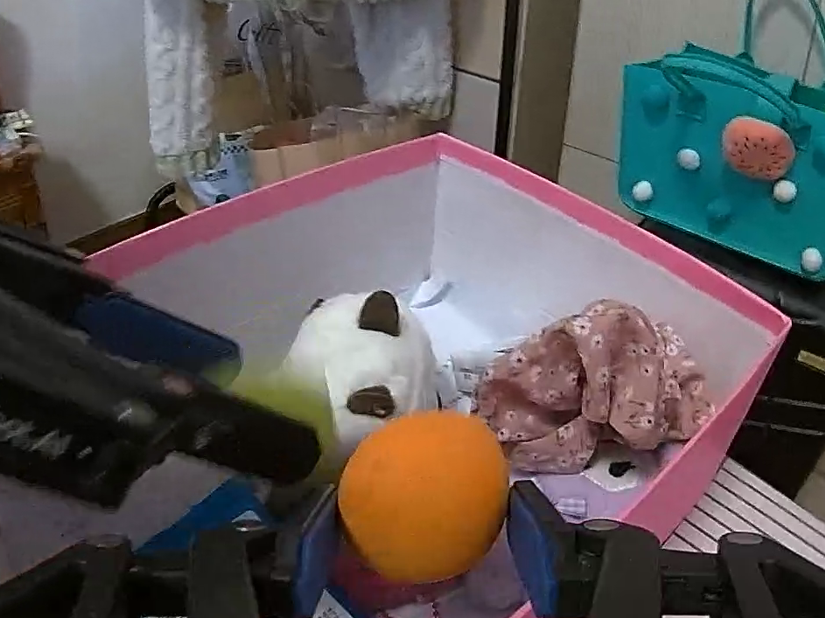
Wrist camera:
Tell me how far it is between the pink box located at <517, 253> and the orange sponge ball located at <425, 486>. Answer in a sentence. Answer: My estimate is 8.7 in.
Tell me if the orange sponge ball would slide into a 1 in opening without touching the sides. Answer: No
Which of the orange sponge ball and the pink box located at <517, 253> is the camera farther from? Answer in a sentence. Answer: The pink box is deeper.
